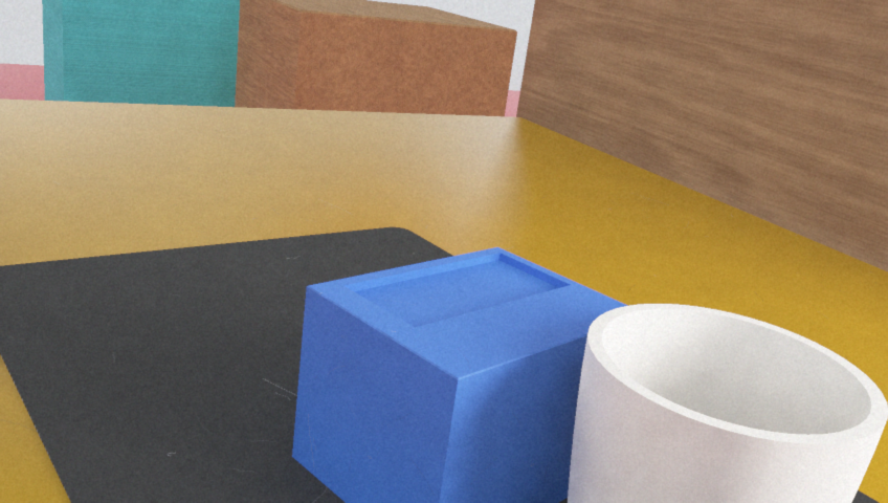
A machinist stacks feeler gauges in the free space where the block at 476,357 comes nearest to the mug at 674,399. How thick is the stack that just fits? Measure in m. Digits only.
0.007
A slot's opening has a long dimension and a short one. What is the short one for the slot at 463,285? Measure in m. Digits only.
0.043
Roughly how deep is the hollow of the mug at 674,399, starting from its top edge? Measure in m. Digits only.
0.083
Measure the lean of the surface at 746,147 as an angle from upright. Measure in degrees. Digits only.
0
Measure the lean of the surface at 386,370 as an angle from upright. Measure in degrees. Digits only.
0
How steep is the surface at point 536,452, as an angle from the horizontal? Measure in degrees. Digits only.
90
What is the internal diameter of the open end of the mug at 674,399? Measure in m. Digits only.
0.088
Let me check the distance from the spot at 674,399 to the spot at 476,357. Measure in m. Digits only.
0.096
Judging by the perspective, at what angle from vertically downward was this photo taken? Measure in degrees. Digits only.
71
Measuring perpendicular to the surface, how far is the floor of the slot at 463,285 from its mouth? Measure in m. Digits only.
0.004
